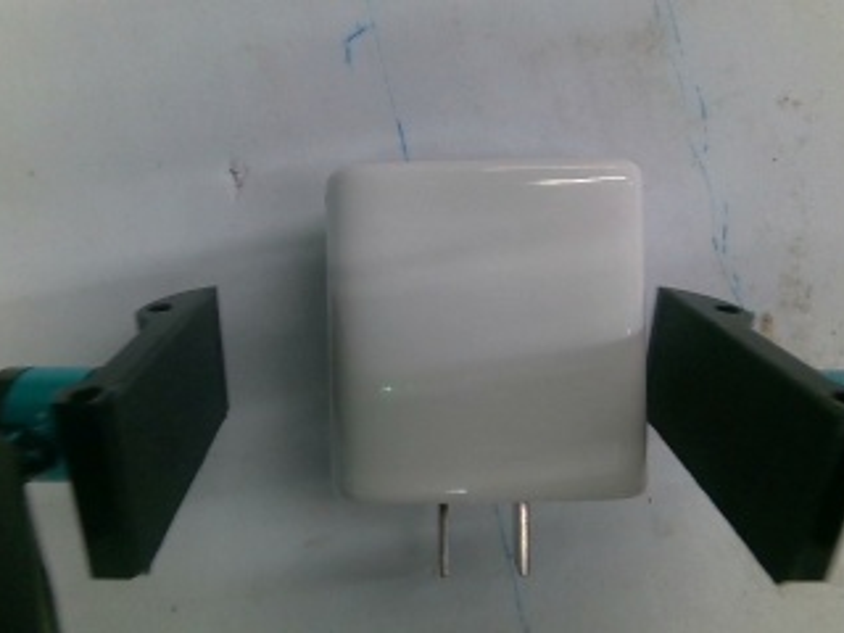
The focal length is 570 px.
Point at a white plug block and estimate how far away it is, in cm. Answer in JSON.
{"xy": [489, 336], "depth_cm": 8.0}
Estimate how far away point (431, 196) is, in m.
0.08
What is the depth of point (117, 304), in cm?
10.8
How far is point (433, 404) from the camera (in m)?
0.08
